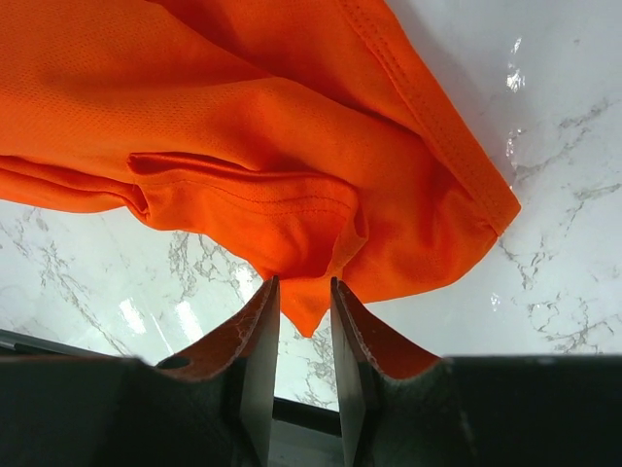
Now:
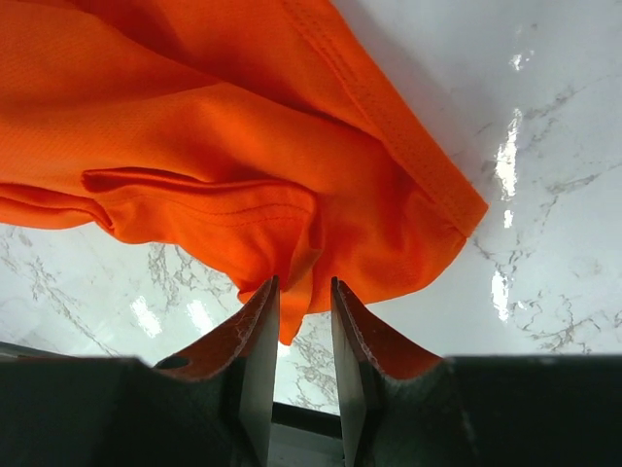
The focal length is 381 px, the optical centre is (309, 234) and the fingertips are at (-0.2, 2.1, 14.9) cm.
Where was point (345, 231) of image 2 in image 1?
[379, 226]
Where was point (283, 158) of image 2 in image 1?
[328, 151]
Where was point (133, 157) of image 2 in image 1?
[184, 142]
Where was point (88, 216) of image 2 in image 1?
[121, 200]
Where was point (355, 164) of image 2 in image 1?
[397, 162]
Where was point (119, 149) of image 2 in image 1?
[174, 133]
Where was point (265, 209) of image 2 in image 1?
[304, 201]
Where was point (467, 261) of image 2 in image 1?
[492, 261]
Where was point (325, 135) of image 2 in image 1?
[371, 132]
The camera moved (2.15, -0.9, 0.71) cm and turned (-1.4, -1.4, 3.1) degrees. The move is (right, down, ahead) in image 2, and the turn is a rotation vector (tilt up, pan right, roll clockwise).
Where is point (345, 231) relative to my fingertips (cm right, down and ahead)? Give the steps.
Match in image 1: (379, 226)
Lens distortion: small
With the camera's turn undone = (379, 226) rotated by (1.4, 1.4, -3.1) degrees = (388, 213)
Parallax in x = 388 - 345 = 43 px
Pixels from centre = 388 - 309 = 79 px
Depth = (focal length * move right - pixels from centre * move ahead) / parallax = (381 * 2.15 - 79 * 0.71) / 43 = (819.15 - 56.09) / 43 = 763.06 / 43 = 17.7 cm
Right of the camera = (x - centre x) * depth / focal length = (345 - 309) * 17.7 / 381 = 1.7 cm
Down from the camera = (y - centre y) * depth / focal length = (231 - 234) * 17.7 / 381 = -0.1 cm
From the fingertips = (right, down, depth) - fingertips = (1.7, -0.1, 17.7) - (-0.2, 2.1, 14.9) = (1.9, -2.2, 2.8) cm
Between the fingers? no
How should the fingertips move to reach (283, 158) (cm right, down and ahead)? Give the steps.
Match in image 1: (328, 151)
Lens distortion: small
With the camera's turn undone = (328, 151) rotated by (1.4, 1.4, -3.1) degrees = (333, 140)
Parallax in x = 333 - 283 = 50 px
Pixels from centre = 333 - 309 = 24 px
Depth = (focal length * move right - pixels from centre * move ahead) / parallax = (381 * 2.15 - 24 * 0.71) / 50 = (819.15 - 17.04) / 50 = 802.11 / 50 = 16.0 cm
Right of the camera = (x - centre x) * depth / focal length = (283 - 309) * 16.0 / 381 = -1.1 cm
Down from the camera = (y - centre y) * depth / focal length = (158 - 234) * 16.0 / 381 = -3.2 cm
From the fingertips = (right, down, depth) - fingertips = (-1.1, -3.2, 16.0) - (-0.2, 2.1, 14.9) = (-0.9, -5.3, 1.1) cm
Between the fingers? no
